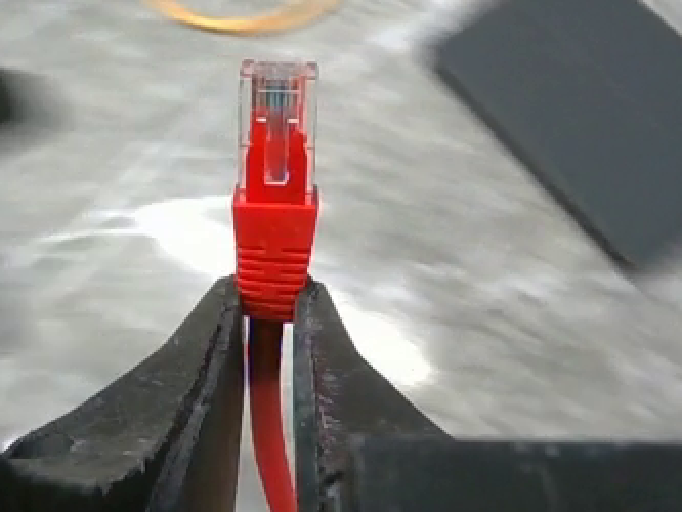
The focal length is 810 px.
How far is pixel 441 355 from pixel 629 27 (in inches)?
7.51

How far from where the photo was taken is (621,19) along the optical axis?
16.15 inches

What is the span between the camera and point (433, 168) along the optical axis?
42.7 centimetres

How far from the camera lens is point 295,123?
0.404 feet

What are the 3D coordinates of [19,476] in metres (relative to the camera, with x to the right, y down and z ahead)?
(-0.017, 0.011, 0.042)

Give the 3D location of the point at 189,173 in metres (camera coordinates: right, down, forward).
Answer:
(-0.085, -0.047, 0.447)

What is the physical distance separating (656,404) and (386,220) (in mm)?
153

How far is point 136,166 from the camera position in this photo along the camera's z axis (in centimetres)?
45.3

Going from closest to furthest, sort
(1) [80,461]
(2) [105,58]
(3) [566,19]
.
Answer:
(1) [80,461]
(3) [566,19]
(2) [105,58]

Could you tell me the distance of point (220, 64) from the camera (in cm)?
46.5

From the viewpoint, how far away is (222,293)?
0.135m

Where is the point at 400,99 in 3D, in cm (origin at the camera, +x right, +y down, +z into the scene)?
(3.2, -8.6, 44.2)

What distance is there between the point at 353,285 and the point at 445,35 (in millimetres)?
140

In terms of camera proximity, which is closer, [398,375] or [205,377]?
[205,377]

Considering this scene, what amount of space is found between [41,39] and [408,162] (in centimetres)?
24.8

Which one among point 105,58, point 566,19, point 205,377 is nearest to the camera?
point 205,377

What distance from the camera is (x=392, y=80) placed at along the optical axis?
44.6 centimetres

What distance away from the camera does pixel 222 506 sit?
11.3cm

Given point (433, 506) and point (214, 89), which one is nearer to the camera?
point (433, 506)

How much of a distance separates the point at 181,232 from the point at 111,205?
0.151 ft

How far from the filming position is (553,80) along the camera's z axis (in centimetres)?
40.6

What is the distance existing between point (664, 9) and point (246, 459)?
1.057ft

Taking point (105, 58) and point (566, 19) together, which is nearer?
point (566, 19)
